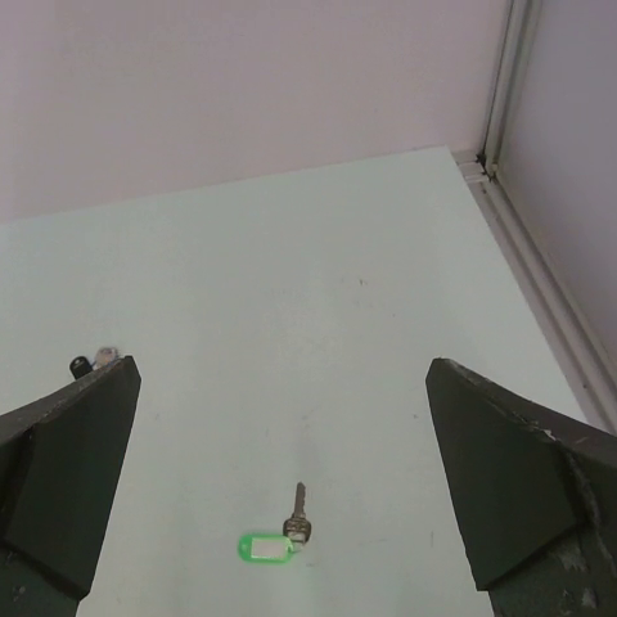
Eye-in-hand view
how far r the fingers from the key at pixel (296,527)
[cm] Reply in plain English.
Answer:
The distance from the fingertips to the key at pixel (296,527) is 33 cm.
